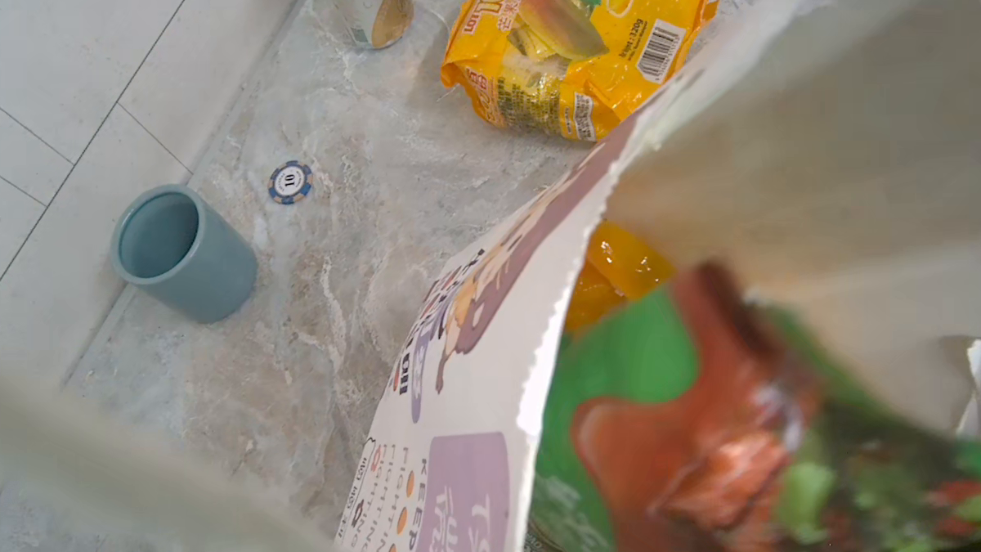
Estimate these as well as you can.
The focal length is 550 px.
the blue cup breadth: 0.07 m.
3D dist the yellow-orange snack packet near (x=576, y=29) to the blue cup near (x=167, y=240): 0.35 m.
camera range to the poker chip: 0.48 m.
